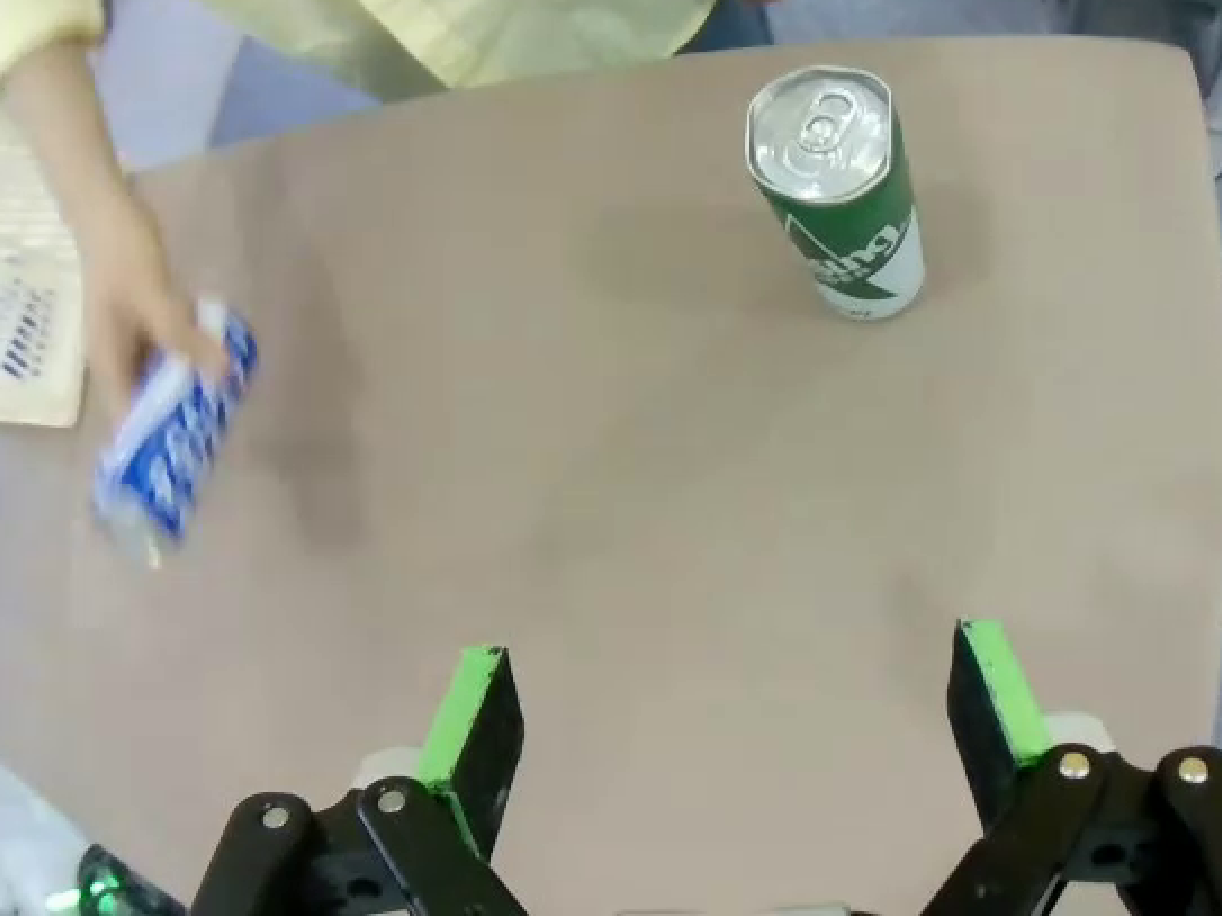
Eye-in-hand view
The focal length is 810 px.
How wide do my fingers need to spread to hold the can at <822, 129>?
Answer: 1.9 inches
